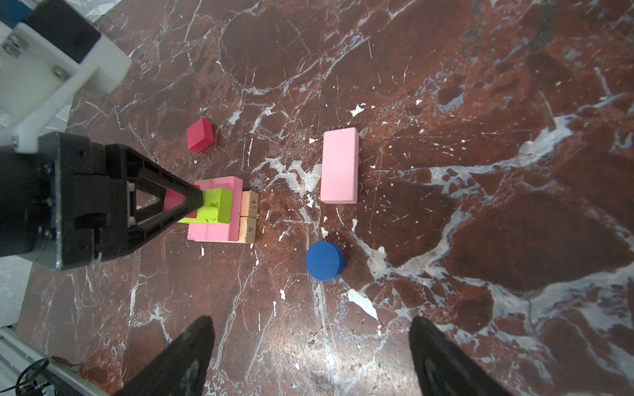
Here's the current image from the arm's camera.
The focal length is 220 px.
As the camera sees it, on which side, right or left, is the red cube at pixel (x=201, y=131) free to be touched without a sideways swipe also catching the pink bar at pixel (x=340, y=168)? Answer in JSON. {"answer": "left"}
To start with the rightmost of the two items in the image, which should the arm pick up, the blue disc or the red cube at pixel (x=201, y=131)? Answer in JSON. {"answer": "the blue disc"}
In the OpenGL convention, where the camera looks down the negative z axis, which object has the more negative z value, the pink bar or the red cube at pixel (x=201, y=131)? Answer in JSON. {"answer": "the red cube"}
